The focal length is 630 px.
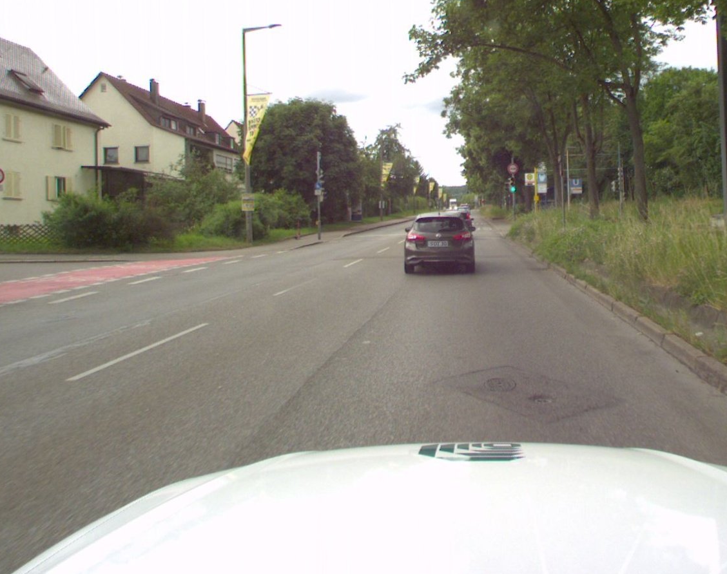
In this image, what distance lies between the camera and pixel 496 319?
8.77 metres

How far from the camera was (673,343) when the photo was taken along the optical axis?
6.19 metres

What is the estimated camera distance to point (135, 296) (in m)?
14.4

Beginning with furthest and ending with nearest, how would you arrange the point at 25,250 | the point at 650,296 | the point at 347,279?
the point at 25,250, the point at 347,279, the point at 650,296

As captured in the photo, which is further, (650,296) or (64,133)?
(64,133)

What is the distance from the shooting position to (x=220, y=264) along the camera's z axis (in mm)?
22018

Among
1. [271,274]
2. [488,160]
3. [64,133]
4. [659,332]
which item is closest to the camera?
[659,332]

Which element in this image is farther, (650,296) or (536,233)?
(536,233)

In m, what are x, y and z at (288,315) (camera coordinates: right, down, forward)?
(-1.06, 0.39, 9.87)

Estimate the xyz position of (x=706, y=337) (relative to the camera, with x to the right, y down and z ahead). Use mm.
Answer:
(3318, 498, 5695)

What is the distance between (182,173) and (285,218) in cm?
710

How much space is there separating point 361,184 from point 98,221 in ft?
113

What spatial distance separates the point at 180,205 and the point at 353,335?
32.1 meters

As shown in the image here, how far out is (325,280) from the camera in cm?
1479

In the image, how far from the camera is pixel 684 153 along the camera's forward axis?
47.9 meters

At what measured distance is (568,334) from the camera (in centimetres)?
745

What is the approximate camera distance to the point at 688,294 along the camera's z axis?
7.30 metres

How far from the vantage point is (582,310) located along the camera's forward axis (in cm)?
904

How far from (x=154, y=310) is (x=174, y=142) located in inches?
1587

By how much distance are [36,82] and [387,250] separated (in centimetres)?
2542

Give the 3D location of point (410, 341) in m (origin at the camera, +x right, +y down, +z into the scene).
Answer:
(0.59, 0.62, 7.43)

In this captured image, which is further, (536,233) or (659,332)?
(536,233)

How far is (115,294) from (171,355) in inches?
311
